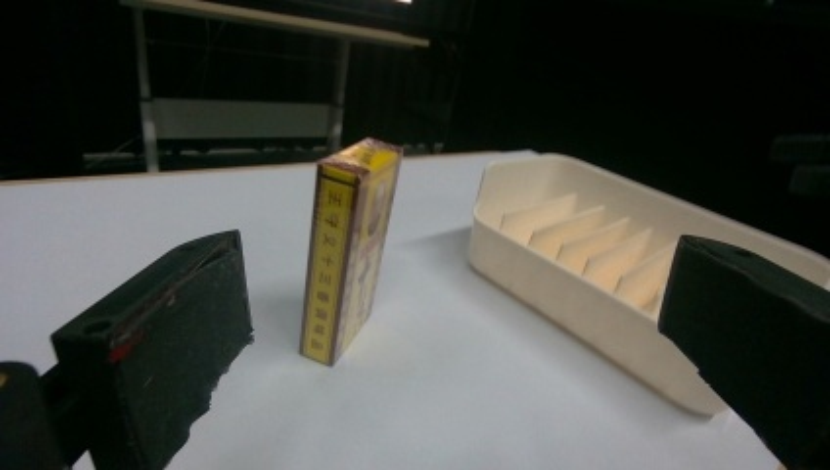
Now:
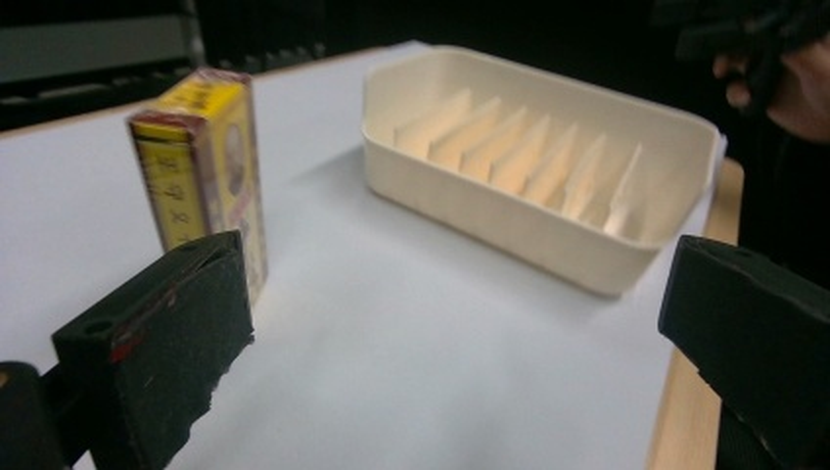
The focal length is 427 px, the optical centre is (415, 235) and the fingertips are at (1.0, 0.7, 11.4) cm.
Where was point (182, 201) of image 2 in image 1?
[335, 228]
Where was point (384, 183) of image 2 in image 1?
[484, 260]
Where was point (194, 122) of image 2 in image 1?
[362, 171]
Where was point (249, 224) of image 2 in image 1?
[371, 263]
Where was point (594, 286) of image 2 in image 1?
[679, 399]
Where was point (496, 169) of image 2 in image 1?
[592, 264]
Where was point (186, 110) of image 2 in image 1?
[357, 163]
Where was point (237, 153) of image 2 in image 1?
[380, 203]
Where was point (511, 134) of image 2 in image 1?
[612, 237]
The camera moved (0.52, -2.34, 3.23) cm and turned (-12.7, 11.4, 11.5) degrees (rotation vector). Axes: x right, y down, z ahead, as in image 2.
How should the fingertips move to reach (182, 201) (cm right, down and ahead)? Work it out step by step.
Match in image 1: (335, 228)
Lens distortion: small
Without the rotation = (335, 228) rotated by (12.7, -11.4, -11.5) degrees = (230, 155)
Parallax in x = 230 − 182 = 48 px
Pixels from centre = 230 − 415 = -185 px
Depth = (focal length × move right − pixels from centre × move ahead) ÷ parallax = (427 × 0.52 − (-185) × 3.23) ÷ 48 = (222.04 − (-597.55)) ÷ 48 = 819.59 ÷ 48 = 17.1 cm
Right of the camera = (x − centre x) × depth ÷ focal length = (182 − 415) × 17.1 ÷ 427 = -9.3 cm
Down from the camera = (y − centre y) × depth ÷ focal length = (201 − 235) × 17.1 ÷ 427 = -1.4 cm
From the fingertips = (right, down, depth) − fingertips = (-9.3, -1.4, 17.1) − (1.0, 0.7, 11.4) = (-10.3, -2.1, 5.7) cm
Between the fingers? no
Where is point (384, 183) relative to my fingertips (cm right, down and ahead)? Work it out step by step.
Match in image 1: (484, 260)
Lens distortion: small
Without the rotation = (484, 260) rotated by (12.7, -11.4, -11.5) degrees = (393, 159)
Parallax in y = 159 − 183 = -24 px
Pixels from centre = 159 − 235 = -76 px
Depth = (focal length × move down − pixels from centre × move ahead) ÷ parallax = (427 × (-2.34) − (-76) × 3.23) ÷ (-24) = (-999.18 − (-245.48)) ÷ (-24) = -753.7 ÷ (-24) = 31.4 cm
Right of the camera = (x − centre x) × depth ÷ focal length = (384 − 415) × 31.4 ÷ 427 = -2.3 cm
Down from the camera = (y − centre y) × depth ÷ focal length = (183 − 235) × 31.4 ÷ 427 = -3.8 cm
From the fingertips = (right, down, depth) − fingertips = (-2.3, -3.8, 31.4) − (1.0, 0.7, 11.4) = (-3.3, -4.5, 20.0) cm
Between the fingers? no
